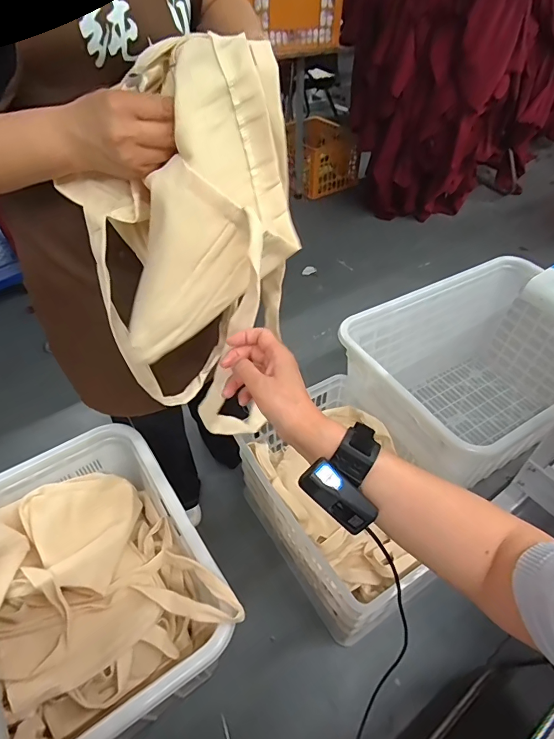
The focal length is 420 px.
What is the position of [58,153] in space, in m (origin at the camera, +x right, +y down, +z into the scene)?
(-0.209, -0.207, 0.410)

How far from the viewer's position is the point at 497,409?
1.36 m

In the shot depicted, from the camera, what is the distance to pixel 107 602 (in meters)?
0.69

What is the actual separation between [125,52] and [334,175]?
212.5cm

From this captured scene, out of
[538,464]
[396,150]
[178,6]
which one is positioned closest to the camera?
[178,6]

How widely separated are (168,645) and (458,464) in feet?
2.13

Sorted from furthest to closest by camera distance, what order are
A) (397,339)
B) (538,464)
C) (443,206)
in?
(443,206)
(397,339)
(538,464)

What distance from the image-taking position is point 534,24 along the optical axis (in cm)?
140.9

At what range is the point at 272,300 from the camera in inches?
22.63

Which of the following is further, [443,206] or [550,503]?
[443,206]

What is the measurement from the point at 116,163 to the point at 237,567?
938mm

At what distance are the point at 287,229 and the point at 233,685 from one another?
91.6 centimetres

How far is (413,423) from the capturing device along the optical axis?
95.5 centimetres

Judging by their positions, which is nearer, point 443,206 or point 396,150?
point 396,150

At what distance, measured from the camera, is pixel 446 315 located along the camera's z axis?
142.8 cm

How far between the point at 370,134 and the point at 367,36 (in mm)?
356

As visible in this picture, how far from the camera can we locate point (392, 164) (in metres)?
1.93

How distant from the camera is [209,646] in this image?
0.62m

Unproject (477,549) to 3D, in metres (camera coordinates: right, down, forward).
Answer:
(0.169, 0.151, 0.351)

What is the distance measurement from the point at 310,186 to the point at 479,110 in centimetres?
89.9

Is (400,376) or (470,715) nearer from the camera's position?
(470,715)

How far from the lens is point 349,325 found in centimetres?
111.3

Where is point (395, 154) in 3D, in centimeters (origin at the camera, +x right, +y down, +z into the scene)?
(53.0, -96.0, 188.9)
